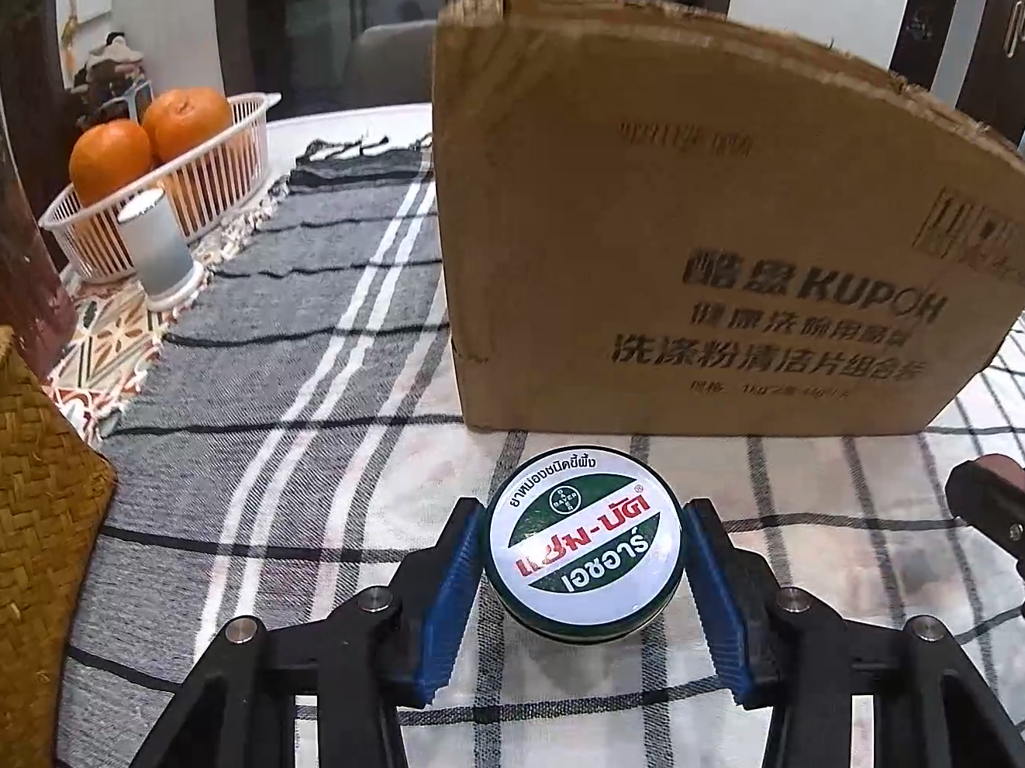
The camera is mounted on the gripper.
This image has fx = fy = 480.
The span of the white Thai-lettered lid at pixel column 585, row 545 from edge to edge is 4.5 centimeters.
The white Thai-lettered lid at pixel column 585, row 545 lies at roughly 10.3 centimeters from the camera.
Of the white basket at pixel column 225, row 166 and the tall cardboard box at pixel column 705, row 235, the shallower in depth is the tall cardboard box.
